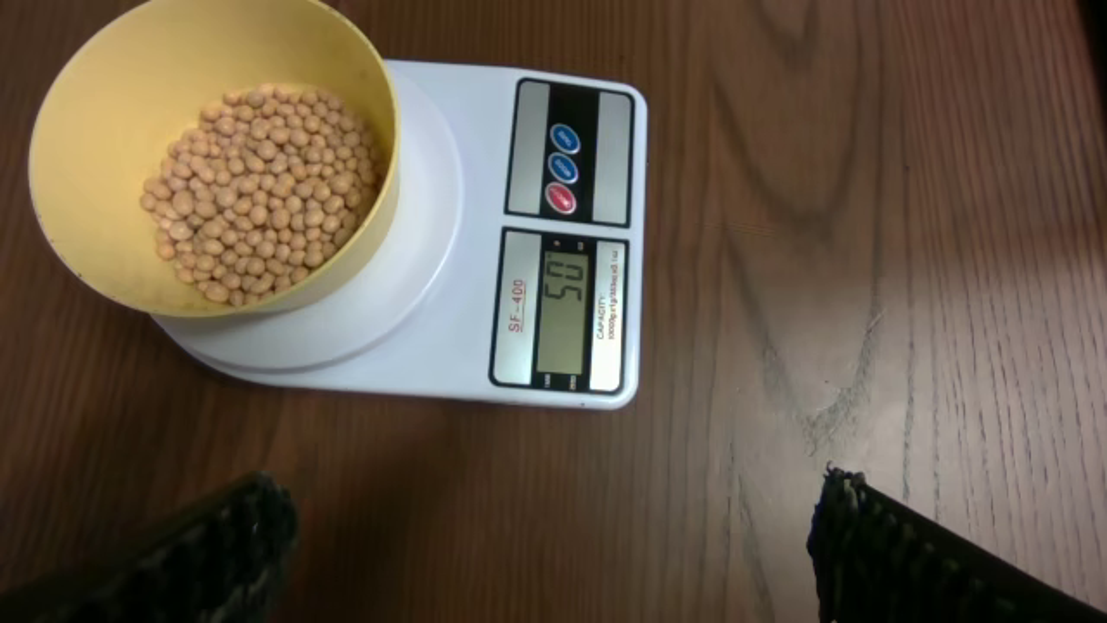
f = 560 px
What's the minimum gripper opening that fits around the display? Tell me briefly. I'd put it at 2.1 cm.
How far is the beans at (260, 173) located from the display at (563, 303)? Tell me briefly. About 13.0 cm apart.
Along its longest axis, how long is the display? Tell me briefly. I make the display about 5.2 cm.
camera to the beans distance pls
Tell me briefly. 21.8 cm, roughly.
i need the depth for the display
Tell me briefly. The depth is 23.9 cm.
